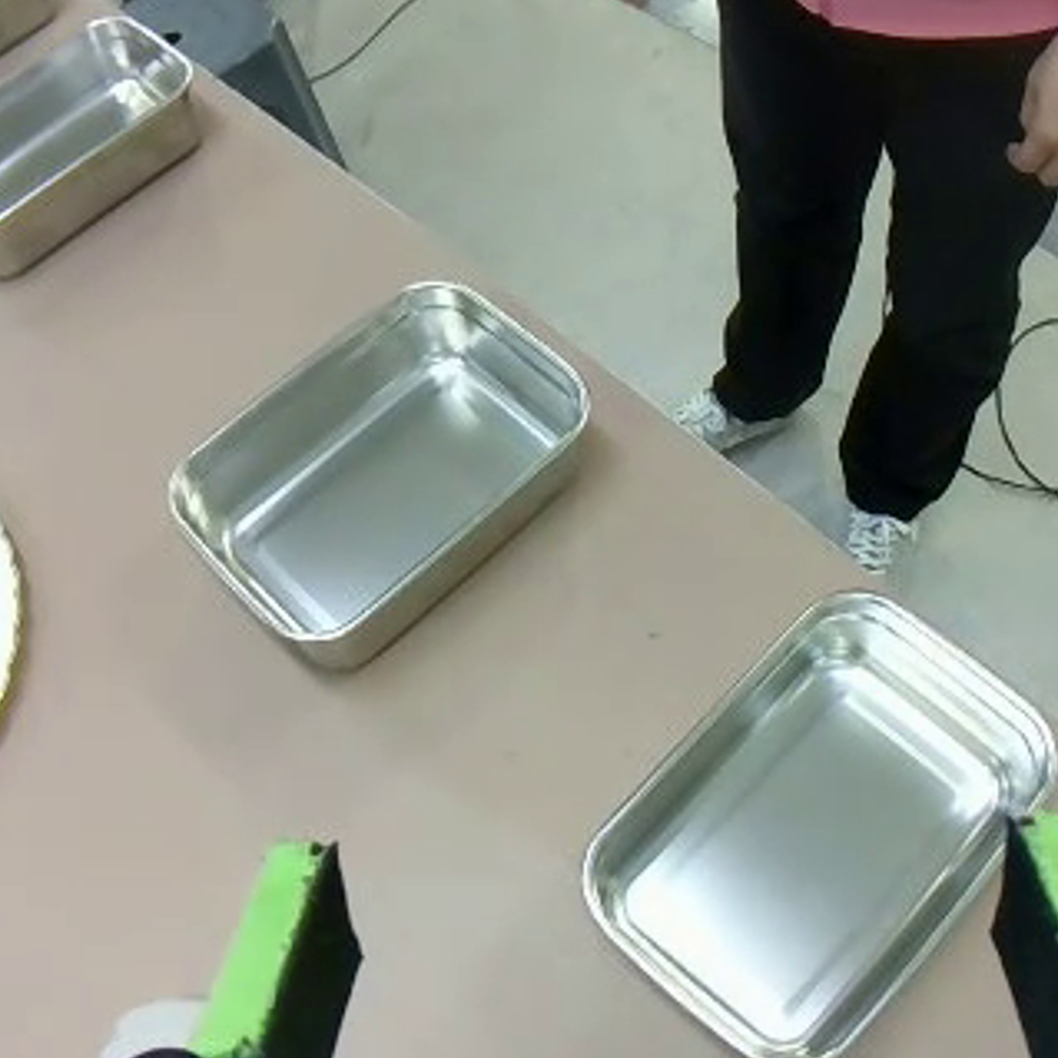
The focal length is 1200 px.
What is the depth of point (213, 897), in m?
0.496
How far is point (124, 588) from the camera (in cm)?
57.3
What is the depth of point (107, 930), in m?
0.488
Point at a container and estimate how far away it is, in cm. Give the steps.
Location: (814, 837)
Opposite edges: (673, 993), (977, 664)
Size in the image = √((977 − 673)² + (993 − 664)²) = 448 px
True size ≈ 18.1 cm
Depth = focal length × true size / size in the image = 1200 × 18.1 / 448 = 48.5 cm
